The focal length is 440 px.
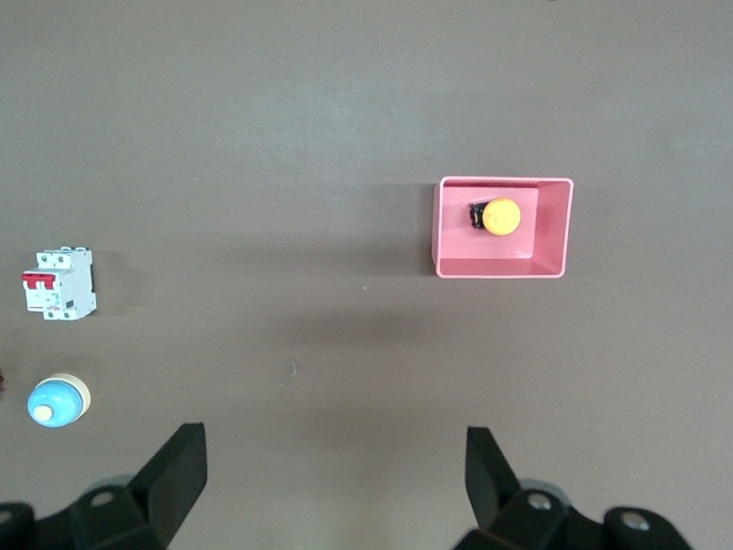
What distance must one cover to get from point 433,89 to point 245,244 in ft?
0.944

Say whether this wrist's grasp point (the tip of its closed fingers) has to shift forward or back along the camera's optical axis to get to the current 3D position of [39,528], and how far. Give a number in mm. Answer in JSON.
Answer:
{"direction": "back", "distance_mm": 61}

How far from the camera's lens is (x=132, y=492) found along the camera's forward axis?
0.369ft

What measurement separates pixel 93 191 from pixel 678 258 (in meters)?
0.733

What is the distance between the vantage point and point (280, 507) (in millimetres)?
618

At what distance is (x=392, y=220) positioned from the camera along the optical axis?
54.3 cm

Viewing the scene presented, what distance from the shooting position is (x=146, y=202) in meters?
0.520

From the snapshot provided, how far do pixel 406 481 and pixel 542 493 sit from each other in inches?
22.25

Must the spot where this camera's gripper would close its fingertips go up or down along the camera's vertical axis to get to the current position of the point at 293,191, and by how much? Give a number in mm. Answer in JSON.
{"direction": "up", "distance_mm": 161}

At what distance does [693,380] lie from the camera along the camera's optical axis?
0.613 metres

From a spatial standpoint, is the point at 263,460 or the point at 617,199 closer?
the point at 617,199

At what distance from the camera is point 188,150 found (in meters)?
0.511

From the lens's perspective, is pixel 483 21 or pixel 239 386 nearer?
pixel 483 21

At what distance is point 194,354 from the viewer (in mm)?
563

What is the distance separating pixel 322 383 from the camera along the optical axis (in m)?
0.582

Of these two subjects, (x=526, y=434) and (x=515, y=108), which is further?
(x=526, y=434)

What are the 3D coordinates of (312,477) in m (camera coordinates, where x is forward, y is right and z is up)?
(0.611, -0.079, -0.277)

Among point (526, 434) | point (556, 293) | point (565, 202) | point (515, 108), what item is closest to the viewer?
point (565, 202)

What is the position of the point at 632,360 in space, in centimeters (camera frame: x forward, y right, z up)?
(60.1, 36.0, -11.4)

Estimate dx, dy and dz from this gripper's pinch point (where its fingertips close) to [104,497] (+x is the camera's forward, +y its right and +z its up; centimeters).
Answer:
(-5.9, -5.3, 0.7)

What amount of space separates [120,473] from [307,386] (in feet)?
0.928

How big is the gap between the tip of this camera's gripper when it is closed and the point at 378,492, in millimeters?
519

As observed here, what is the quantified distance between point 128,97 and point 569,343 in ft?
2.035

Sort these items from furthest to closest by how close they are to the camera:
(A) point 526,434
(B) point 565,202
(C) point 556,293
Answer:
(A) point 526,434, (C) point 556,293, (B) point 565,202

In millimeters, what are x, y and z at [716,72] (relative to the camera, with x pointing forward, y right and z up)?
(526, 415, 244)

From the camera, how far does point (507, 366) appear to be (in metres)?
0.592

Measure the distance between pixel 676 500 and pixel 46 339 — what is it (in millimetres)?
902
